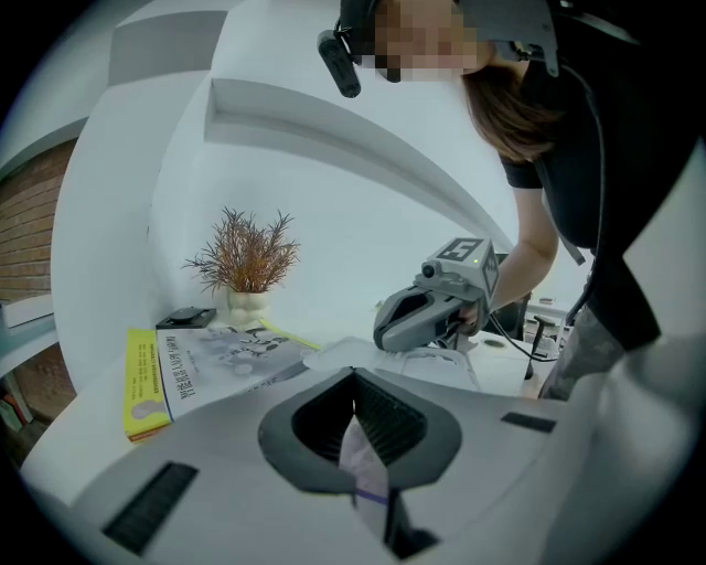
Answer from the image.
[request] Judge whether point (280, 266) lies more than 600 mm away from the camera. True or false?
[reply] false
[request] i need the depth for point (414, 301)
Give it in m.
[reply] 0.214 m
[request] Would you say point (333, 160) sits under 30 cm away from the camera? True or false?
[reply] false
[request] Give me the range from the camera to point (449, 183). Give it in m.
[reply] 0.843 m
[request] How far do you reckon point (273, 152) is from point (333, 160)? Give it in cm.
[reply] 24.0 cm
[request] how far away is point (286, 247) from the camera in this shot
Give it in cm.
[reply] 40.0 cm
